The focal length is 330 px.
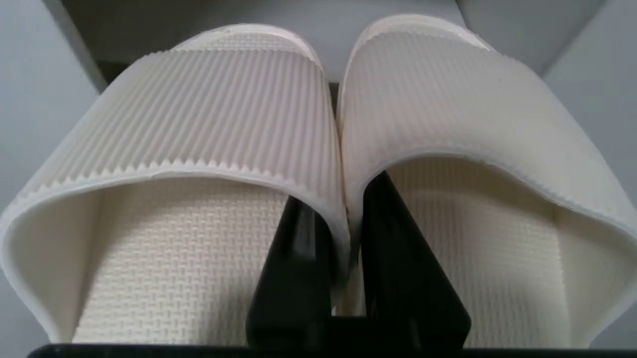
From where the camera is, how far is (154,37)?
27.6cm

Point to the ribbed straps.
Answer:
(199, 128)

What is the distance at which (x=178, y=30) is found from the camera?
281 mm
